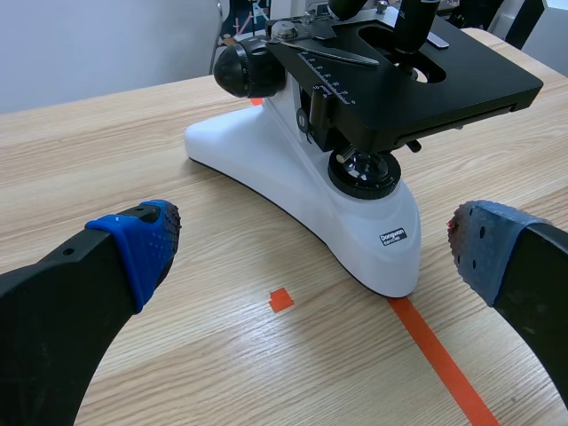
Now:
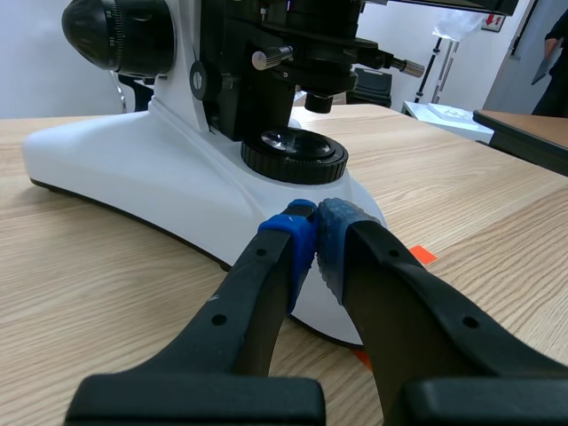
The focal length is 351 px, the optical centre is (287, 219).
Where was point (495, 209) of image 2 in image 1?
[551, 181]
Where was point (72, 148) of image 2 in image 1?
[217, 144]
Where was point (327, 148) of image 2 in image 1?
[386, 170]
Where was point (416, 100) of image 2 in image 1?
out of view
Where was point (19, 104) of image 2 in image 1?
[133, 16]
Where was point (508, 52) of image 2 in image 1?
out of view
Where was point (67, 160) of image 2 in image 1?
[214, 151]
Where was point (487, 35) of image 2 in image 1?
out of view
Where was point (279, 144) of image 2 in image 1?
[353, 168]
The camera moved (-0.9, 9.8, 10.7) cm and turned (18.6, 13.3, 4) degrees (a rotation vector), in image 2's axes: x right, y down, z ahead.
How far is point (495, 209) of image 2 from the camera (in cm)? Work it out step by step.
Match in image 1: (551, 181)
Lens distortion: small
Without the rotation = (551, 181) rotated by (-18.6, -13.3, -4) degrees = (443, 280)
Shift in y = 280 - 209 = 71 px
Pixels from centre = 280 - 219 = 61 px
Depth = (focal length × move down - pixels from centre × move ahead) / shift = (351 × 9.8 - 61 × 10.7) / 71 = (3439.8 - 652.7) / 71 = 2787.1 / 71 = 39.3 cm
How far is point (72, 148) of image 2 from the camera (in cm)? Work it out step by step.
Match in image 1: (217, 144)
Lens distortion: small
Without the rotation = (217, 144) rotated by (-18.6, -13.3, -4) degrees = (126, 267)
Shift in y = 267 - 148 = 119 px
Pixels from centre = 267 - 219 = 48 px
Depth = (focal length × move down - pixels from centre × move ahead) / shift = (351 × 9.8 - 48 × 10.7) / 119 = (3439.8 - 513.6) / 119 = 2926.2 / 119 = 24.6 cm
